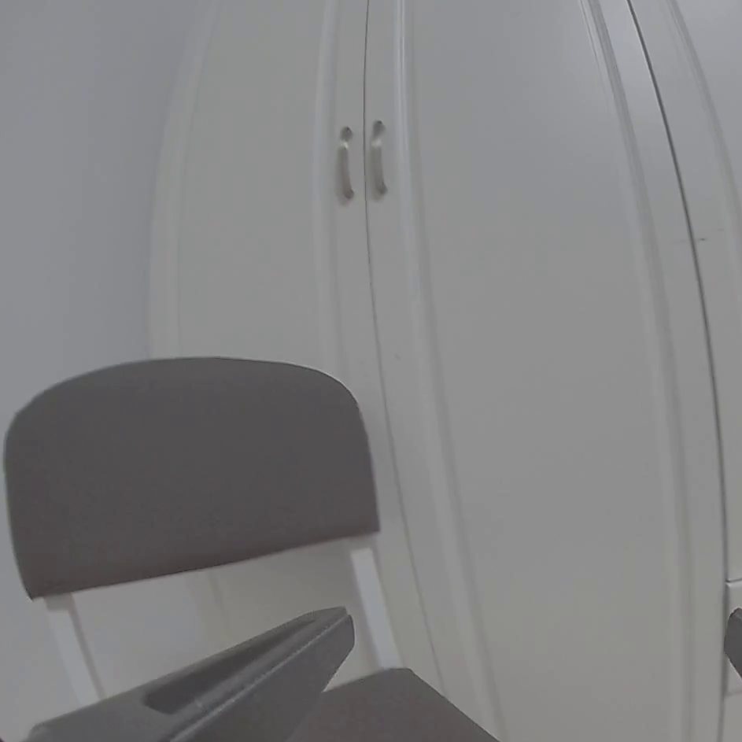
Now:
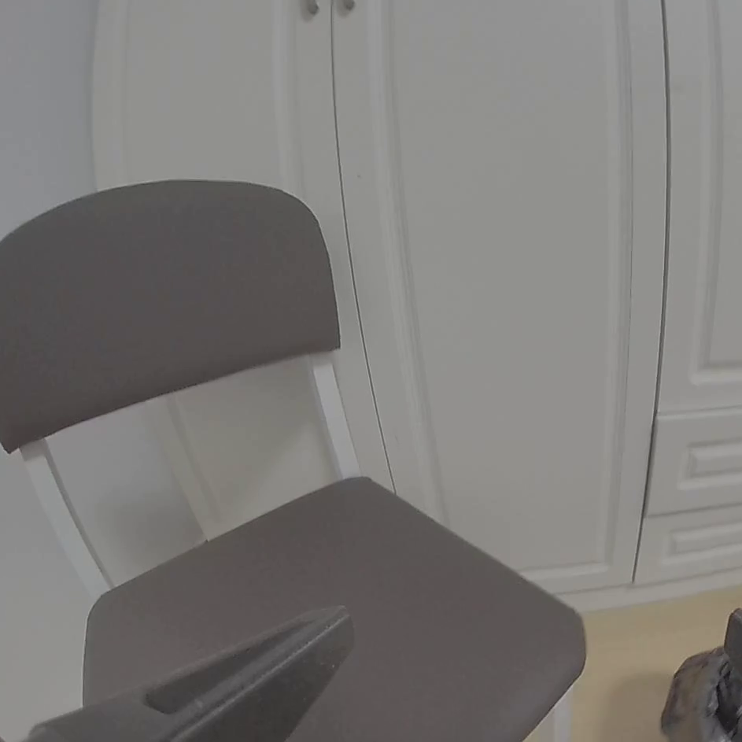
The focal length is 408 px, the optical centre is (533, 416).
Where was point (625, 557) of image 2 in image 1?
[705, 741]
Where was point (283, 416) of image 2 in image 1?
[323, 597]
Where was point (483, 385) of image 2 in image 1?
[534, 569]
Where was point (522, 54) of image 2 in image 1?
[546, 228]
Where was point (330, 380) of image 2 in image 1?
[369, 565]
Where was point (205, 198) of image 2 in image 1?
[244, 379]
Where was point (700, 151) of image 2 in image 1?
[734, 297]
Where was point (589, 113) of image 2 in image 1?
[618, 278]
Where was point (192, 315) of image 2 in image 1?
[225, 495]
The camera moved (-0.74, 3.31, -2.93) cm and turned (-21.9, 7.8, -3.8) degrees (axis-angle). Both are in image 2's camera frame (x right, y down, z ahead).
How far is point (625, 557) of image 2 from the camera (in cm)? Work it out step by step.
In image 1: (705, 741)
Lens distortion: too large to triangulate
Depth by eye ≈ 71.4 cm
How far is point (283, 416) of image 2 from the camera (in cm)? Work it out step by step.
In image 1: (323, 597)
Lens distortion: too large to triangulate
Depth by eye ≈ 53.7 cm
